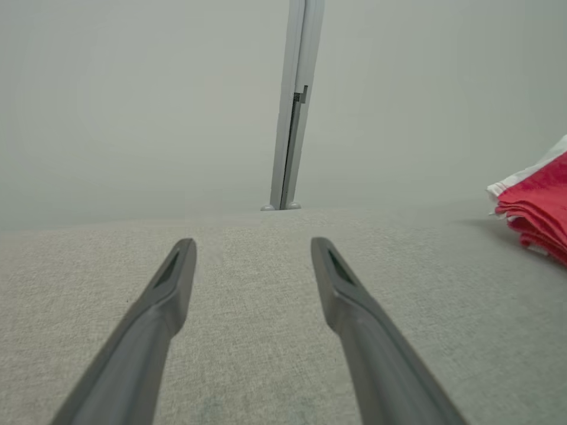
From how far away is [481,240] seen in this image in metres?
0.352

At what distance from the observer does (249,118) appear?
23.31 inches

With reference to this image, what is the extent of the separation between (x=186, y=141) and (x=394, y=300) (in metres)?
0.478

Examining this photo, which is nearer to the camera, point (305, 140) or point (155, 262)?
point (155, 262)

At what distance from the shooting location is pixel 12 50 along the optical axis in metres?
0.403

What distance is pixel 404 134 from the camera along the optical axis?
0.756 m

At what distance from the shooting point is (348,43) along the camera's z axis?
608 mm

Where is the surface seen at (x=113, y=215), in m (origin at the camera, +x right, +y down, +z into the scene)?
(-0.344, 0.005, 0.562)

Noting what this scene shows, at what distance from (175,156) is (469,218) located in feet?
1.664

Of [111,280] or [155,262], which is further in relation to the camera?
[155,262]

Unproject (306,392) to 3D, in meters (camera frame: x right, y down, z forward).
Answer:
(0.013, 0.097, 0.153)

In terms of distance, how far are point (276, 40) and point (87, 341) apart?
567 mm

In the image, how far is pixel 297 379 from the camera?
15.9 centimetres

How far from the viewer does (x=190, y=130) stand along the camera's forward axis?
555 mm

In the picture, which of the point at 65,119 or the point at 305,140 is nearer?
the point at 65,119

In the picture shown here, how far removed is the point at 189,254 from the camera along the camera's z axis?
0.093 meters

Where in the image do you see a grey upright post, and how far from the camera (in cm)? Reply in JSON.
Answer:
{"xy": [293, 105], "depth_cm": 62.9}

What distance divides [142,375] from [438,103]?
2.821ft
